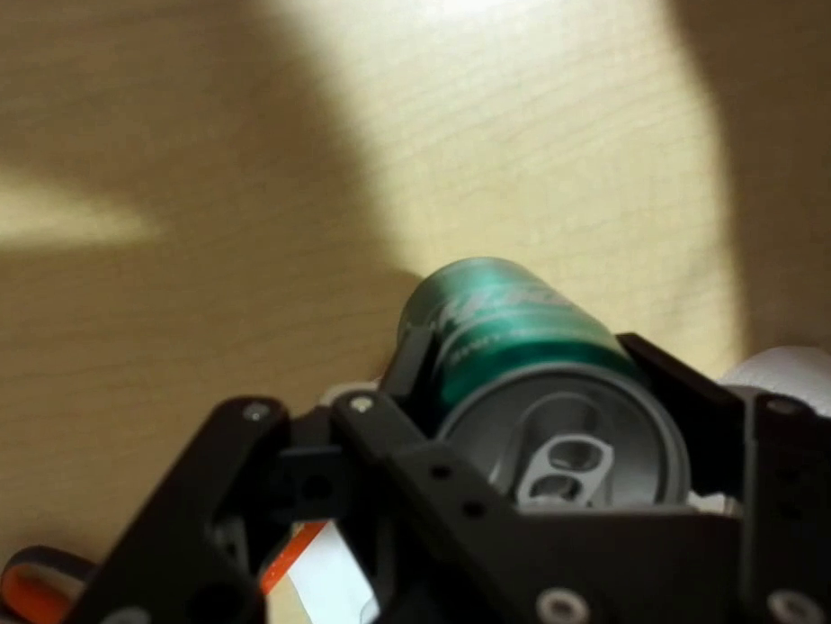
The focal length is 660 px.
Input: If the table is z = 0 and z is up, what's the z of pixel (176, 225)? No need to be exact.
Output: Roughly 0 mm
